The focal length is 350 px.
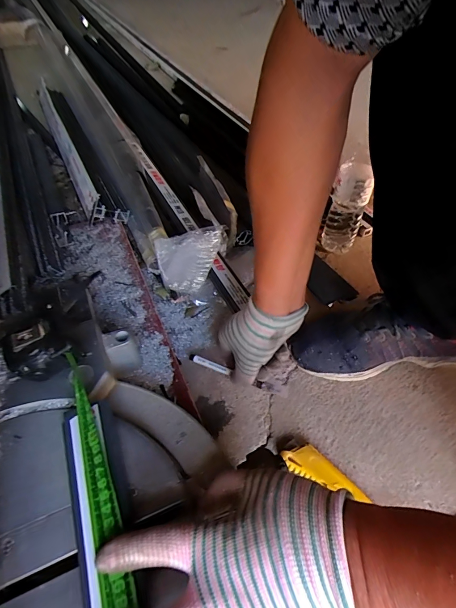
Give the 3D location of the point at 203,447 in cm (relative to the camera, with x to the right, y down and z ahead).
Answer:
(-2.4, 14.1, 34.7)

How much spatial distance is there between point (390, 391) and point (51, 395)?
433 mm

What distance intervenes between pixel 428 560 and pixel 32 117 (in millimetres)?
1418

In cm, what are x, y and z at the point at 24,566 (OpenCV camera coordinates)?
(-15.5, 20.1, 27.0)

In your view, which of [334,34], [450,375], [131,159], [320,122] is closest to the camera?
[334,34]

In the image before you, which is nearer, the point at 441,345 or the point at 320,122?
the point at 320,122

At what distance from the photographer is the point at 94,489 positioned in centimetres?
28.5

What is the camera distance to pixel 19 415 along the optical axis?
34.8cm

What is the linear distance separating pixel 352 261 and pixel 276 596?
1.945 feet

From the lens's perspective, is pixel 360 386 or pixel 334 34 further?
pixel 360 386

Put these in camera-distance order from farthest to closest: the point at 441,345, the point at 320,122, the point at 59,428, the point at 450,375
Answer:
the point at 450,375
the point at 441,345
the point at 59,428
the point at 320,122

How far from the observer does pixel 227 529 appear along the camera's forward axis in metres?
0.240

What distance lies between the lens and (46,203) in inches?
29.67

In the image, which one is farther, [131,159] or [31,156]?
[31,156]

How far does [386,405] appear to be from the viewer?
1.586 feet

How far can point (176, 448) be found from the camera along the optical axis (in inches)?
13.72

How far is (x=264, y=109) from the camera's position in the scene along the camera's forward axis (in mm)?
306

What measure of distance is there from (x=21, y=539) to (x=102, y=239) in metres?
0.488

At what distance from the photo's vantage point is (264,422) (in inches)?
18.25

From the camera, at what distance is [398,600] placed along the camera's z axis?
7.51 inches

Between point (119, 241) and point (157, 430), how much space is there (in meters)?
0.402

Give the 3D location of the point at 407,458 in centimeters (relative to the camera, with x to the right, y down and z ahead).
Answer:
(22.0, 19.0, 43.3)

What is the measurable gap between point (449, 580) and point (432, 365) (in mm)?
398
